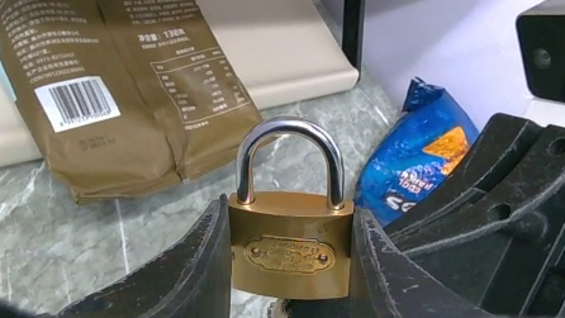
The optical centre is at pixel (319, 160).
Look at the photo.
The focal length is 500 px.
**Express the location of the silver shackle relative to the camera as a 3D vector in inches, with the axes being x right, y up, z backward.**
(-0.2, 0.3, -5.3)

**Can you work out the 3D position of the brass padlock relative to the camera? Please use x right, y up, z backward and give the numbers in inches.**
(-0.3, -0.8, -5.6)

